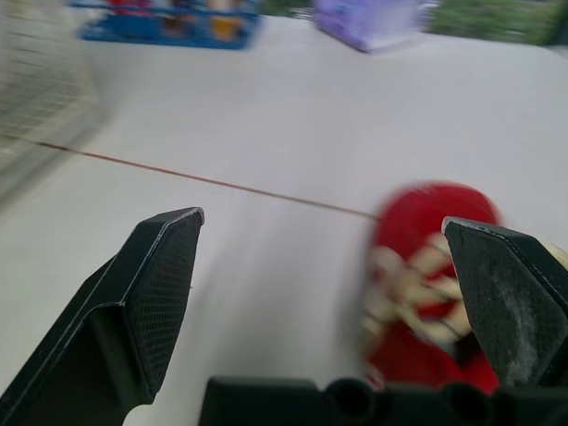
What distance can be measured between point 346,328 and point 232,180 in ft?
0.442

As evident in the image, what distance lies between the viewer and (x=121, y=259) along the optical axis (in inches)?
2.67

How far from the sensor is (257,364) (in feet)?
0.548

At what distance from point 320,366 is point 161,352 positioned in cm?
11.0

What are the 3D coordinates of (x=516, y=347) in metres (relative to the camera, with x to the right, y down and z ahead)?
(0.046, 0.026, 0.070)

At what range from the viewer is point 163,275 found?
0.073 meters

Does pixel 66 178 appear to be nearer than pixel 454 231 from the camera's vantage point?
No

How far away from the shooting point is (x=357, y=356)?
0.546 feet

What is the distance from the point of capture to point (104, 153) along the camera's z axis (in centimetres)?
28.4

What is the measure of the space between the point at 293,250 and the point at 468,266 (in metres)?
0.131

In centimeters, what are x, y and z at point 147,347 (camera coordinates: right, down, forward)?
(-2.6, 2.5, 6.7)

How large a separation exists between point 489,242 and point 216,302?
0.471 feet

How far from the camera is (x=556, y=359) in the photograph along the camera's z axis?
60 millimetres

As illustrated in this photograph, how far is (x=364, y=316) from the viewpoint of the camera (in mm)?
180

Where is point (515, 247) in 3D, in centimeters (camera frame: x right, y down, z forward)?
(4.8, 0.7, 7.4)

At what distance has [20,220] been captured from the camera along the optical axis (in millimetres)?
240

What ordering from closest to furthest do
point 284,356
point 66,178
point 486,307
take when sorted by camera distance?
point 486,307 < point 284,356 < point 66,178

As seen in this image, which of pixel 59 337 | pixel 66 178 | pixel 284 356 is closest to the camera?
pixel 59 337

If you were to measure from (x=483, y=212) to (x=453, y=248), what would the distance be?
0.461 feet

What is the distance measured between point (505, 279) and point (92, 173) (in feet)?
0.910

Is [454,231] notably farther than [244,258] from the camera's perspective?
No

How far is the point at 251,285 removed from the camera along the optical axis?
0.197m
